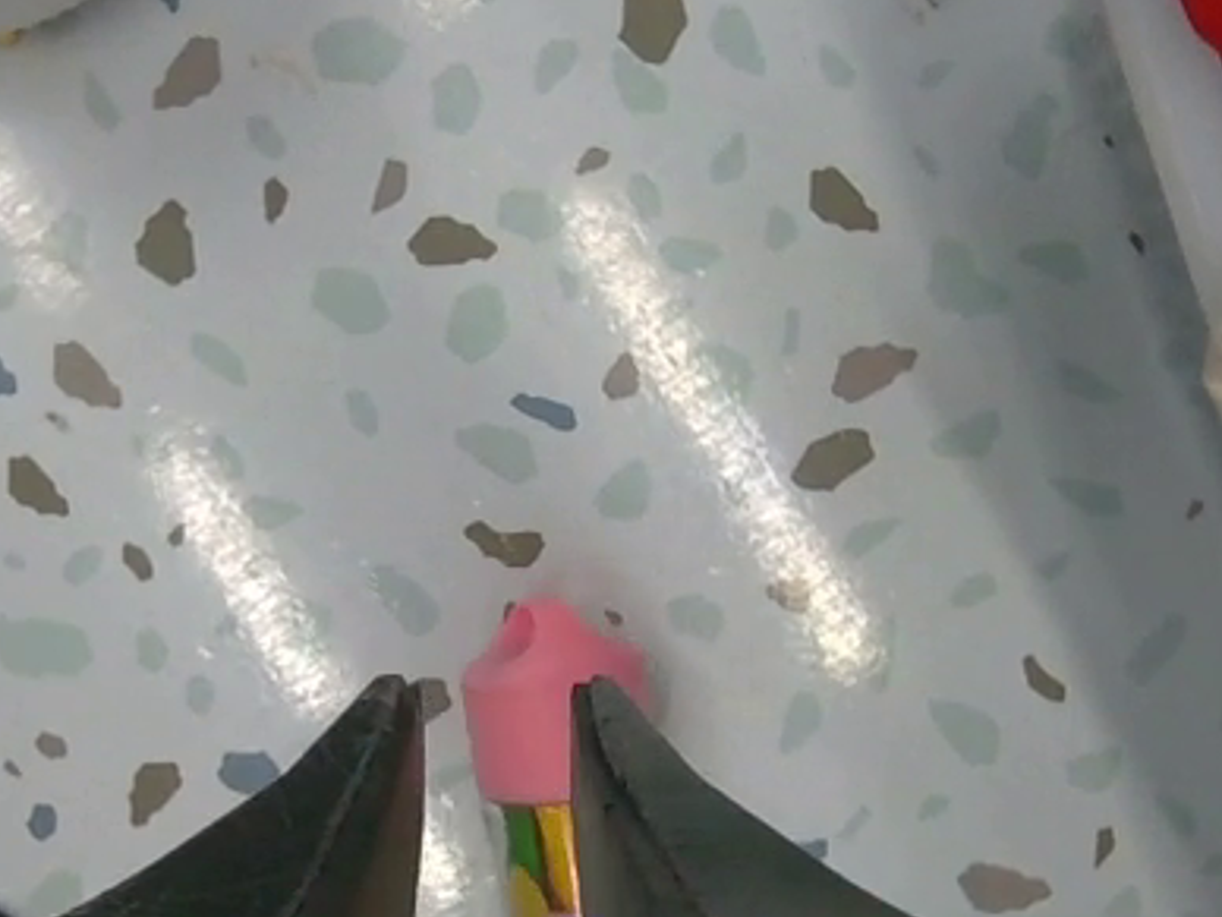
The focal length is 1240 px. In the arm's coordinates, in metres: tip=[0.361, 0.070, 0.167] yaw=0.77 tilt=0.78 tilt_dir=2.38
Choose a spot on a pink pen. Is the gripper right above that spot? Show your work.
Pink pen: pixel (546, 647)
Spot straight below the gripper: (524, 566)
Error right in the picture: about 0.006 m
Error up in the picture: about -0.013 m
Picture right, in the arm's axes = (cos(yaw), sin(yaw)) = (cos(0.77), sin(0.77)) = (0.718, 0.696)
Picture up, in the arm's axes = (-sin(yaw), cos(yaw)) = (-0.696, 0.718)
Move = error right * picture right + error up * picture up = 0.006 * (0.718, 0.696) + (-0.013) * (-0.696, 0.718) = (0.013, -0.005) m
Goal = tip + move = (0.361, 0.070) + (0.013, -0.005) = (0.374, 0.065) m
Distance to move = sqrt(0.013^2 + (-0.005)^2) = 0.014 m
Lined up (within 0.02 m)? 0.014 < 0.02, so yes
